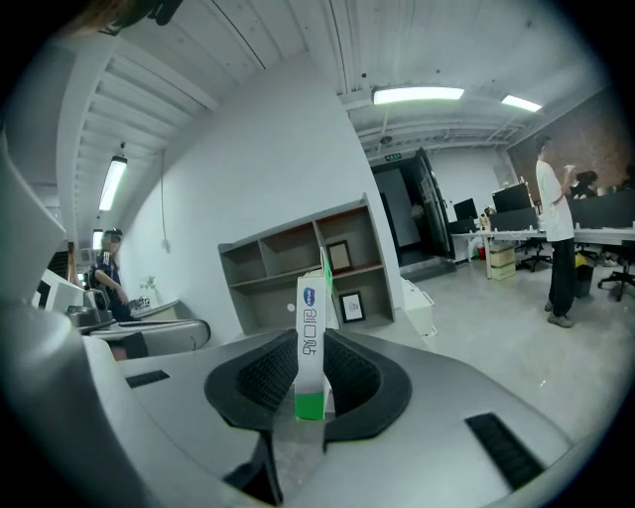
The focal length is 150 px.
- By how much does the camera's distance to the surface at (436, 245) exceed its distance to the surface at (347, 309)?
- approx. 78.1 in
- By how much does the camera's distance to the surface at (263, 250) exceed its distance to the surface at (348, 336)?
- approx. 26.3 in
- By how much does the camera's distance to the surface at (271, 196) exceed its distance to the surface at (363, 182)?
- approx. 4.5 in
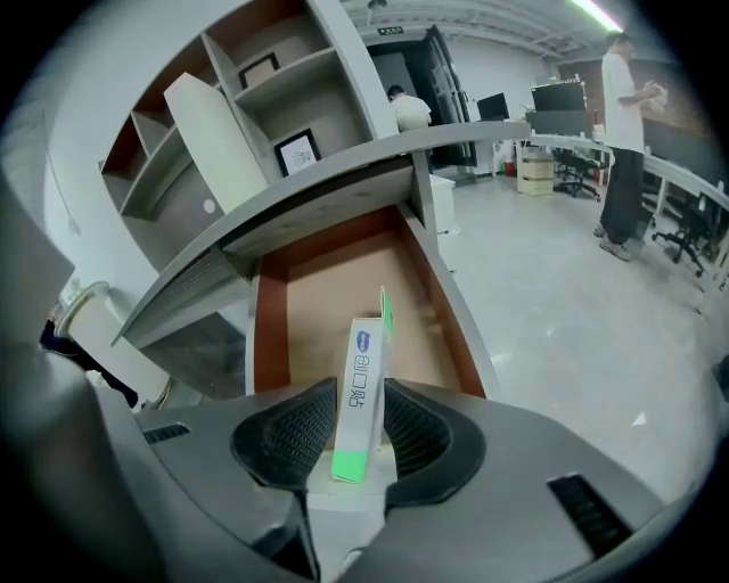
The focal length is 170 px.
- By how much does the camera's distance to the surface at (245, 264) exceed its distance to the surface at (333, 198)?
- approx. 1.7 in
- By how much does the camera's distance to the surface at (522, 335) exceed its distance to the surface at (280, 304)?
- approx. 15.5 in
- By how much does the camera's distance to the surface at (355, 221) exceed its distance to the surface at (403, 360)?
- approx. 2.1 in
